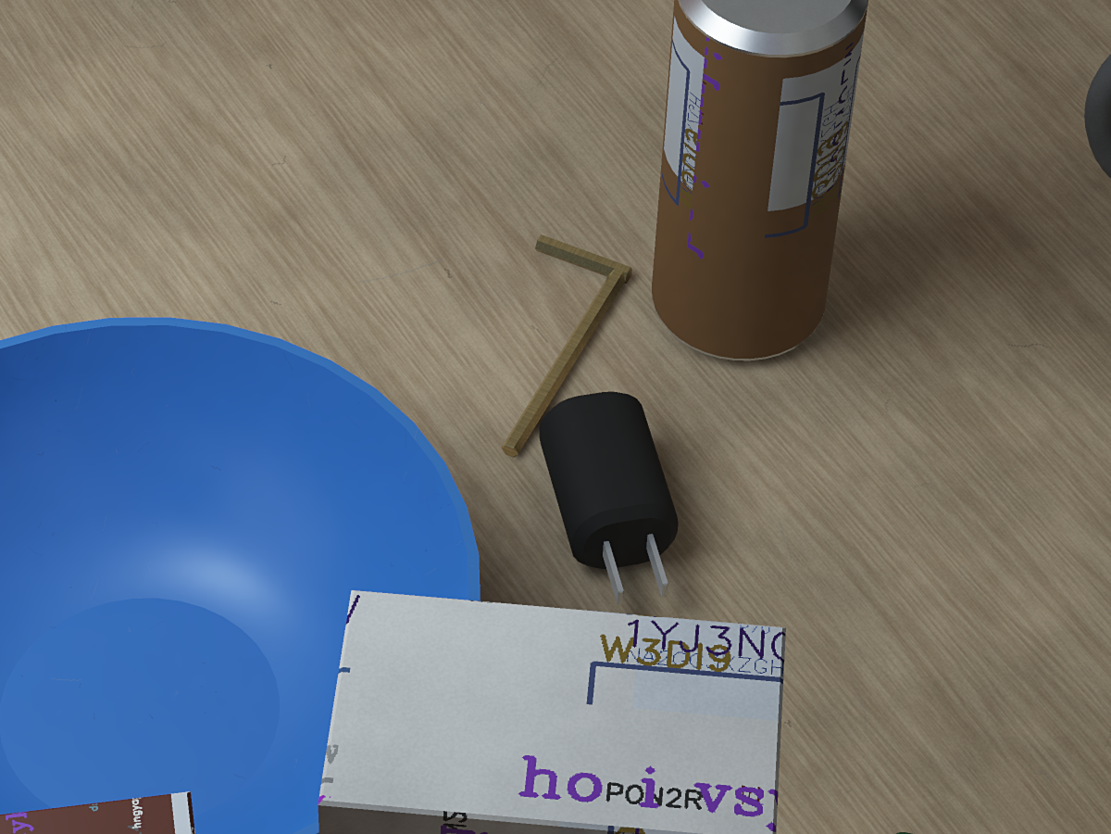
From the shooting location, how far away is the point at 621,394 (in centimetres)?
93.4

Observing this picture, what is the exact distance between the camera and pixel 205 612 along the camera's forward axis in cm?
90.7

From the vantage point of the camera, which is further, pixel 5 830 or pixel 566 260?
pixel 566 260

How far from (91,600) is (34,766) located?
5.6 cm

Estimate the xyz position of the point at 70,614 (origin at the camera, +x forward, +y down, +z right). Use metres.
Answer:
(0.905, 0.055, -0.135)

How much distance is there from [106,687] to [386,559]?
0.084 metres

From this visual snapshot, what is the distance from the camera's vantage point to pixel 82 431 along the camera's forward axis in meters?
0.910

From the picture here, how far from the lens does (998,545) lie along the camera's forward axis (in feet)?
3.070

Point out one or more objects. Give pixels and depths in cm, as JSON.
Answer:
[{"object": "can", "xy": [753, 170], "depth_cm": 91.0}]

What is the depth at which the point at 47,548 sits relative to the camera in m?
0.910

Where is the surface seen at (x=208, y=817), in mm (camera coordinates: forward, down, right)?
(863, 106, -92)

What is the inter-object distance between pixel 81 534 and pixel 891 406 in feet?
0.795

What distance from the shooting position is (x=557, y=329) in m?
0.984

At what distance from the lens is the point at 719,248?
937 mm

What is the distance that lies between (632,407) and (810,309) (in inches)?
2.78

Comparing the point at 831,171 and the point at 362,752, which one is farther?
the point at 831,171

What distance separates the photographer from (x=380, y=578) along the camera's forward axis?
889mm

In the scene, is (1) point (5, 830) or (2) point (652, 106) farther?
(2) point (652, 106)
